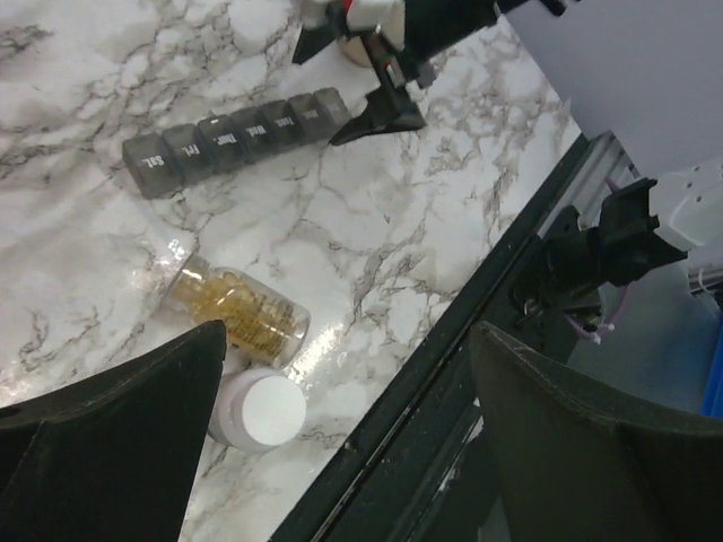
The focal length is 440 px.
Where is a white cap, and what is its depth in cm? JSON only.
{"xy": [260, 411], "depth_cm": 24.5}
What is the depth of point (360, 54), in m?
0.454
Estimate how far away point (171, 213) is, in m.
0.331
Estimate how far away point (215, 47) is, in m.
0.384
